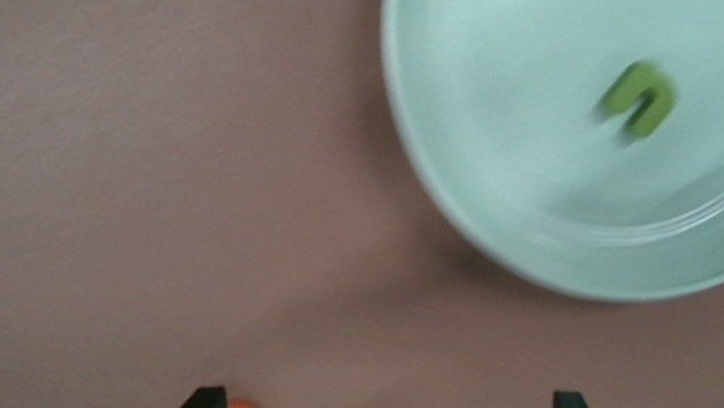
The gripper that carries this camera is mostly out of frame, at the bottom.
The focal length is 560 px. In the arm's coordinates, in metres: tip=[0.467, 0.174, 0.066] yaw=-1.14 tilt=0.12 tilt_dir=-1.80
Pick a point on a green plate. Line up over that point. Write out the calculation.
Green plate: at (639, 41)
Where the gripper would land: (387, 310)
Error right in the image ~ 0.101 m
Error up in the image ~ 0.107 m
Image right, in the arm's axes = (cos(yaw), sin(yaw)) = (cos(-1.14), sin(-1.14)) = (0.418, -0.909)
Image up, in the arm's axes = (-sin(yaw), cos(yaw)) = (0.909, 0.418)
Move = error right * image right + error up * image up = 0.101 * (0.418, -0.909) + 0.107 * (0.909, 0.418) = (0.139, -0.047) m
New position = tip + move = (0.467, 0.174) + (0.139, -0.047) = (0.606, 0.127) m
Distance to move = sqrt(0.139**2 + (-0.047)**2) = 0.147 m
Lined up before moving (within 0.02 m)? 0.147 >= 0.02, so no
